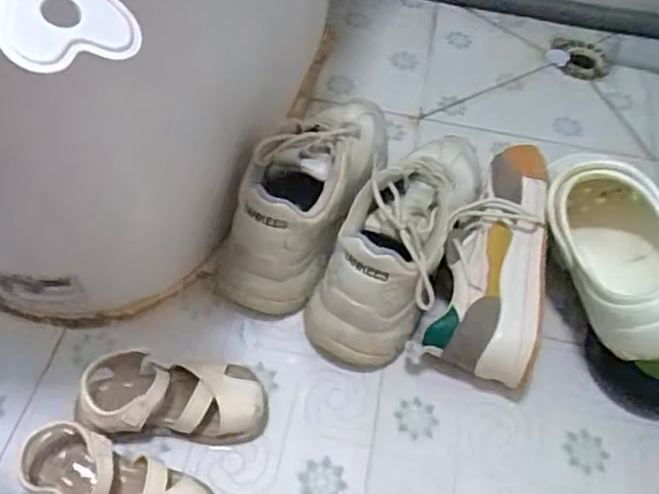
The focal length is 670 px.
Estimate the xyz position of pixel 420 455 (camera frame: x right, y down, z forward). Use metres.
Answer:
(0.079, 0.182, 0.580)

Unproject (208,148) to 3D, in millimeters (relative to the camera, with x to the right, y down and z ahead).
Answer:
(-126, -103, 696)

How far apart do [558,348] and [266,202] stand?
0.318 meters

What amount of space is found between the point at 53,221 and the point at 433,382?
1.427ft

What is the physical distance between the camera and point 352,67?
3.009 feet

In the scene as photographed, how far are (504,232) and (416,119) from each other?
0.964 feet

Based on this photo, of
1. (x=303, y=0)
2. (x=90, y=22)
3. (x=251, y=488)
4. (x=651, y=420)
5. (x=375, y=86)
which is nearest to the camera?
(x=90, y=22)

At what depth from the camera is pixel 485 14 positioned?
996 mm

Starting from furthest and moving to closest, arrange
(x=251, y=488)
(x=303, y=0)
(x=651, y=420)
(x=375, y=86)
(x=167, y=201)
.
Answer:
(x=303, y=0), (x=375, y=86), (x=167, y=201), (x=651, y=420), (x=251, y=488)

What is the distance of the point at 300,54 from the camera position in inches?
41.10

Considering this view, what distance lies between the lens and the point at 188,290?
0.663 metres

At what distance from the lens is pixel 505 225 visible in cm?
63.1

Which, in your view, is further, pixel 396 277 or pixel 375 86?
pixel 375 86

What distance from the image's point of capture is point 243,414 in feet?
1.817

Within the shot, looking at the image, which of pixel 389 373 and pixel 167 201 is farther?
pixel 167 201

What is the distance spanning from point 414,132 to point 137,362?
461 millimetres

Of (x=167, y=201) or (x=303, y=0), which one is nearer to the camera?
(x=167, y=201)

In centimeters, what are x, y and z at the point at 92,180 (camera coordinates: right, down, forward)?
(-25.1, -7.0, 70.8)

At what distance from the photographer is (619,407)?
0.622 metres

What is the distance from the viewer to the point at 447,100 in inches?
34.92

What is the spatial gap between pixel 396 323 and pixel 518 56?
522 millimetres

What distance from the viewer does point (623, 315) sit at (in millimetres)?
545

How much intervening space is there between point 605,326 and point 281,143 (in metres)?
0.335
